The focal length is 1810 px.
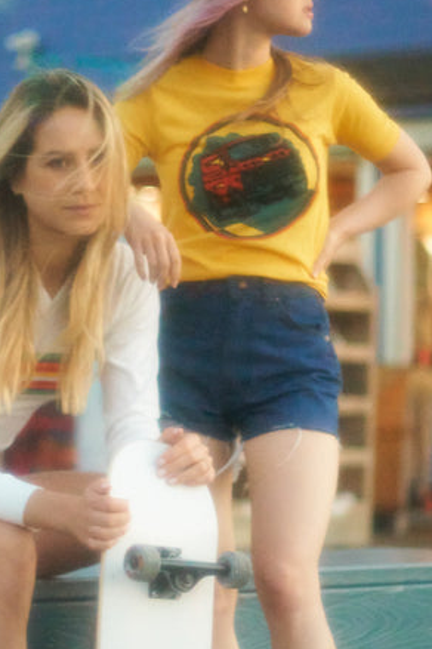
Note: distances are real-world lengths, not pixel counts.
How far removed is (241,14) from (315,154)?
299 mm

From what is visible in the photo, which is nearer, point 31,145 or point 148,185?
point 31,145

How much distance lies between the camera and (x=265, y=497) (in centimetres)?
334

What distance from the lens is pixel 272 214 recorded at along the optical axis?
11.2 feet

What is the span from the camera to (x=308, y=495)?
3.31m

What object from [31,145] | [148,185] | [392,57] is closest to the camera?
[31,145]

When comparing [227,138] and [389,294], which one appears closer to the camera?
[227,138]

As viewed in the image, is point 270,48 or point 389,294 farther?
point 389,294

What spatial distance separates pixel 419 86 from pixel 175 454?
10147 mm

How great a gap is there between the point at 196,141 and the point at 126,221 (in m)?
0.23

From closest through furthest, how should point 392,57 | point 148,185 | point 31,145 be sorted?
point 31,145, point 148,185, point 392,57

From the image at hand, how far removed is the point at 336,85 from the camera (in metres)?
3.54

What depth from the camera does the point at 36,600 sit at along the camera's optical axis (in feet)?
10.9

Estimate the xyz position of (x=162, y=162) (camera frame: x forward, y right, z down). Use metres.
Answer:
(3.50, -0.10, -0.31)

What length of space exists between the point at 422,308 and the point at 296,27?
429 inches

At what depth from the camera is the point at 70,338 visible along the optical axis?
130 inches

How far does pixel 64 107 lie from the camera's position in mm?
3254

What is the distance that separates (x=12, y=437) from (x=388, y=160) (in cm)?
94

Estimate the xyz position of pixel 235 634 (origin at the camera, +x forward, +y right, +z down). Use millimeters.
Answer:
(3653, 41, 630)

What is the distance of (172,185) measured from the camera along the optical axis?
136 inches

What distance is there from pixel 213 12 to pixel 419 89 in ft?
31.8

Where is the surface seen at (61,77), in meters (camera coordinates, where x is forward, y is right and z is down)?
(3.30, -0.28, -0.45)

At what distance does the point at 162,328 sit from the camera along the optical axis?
3.49 meters
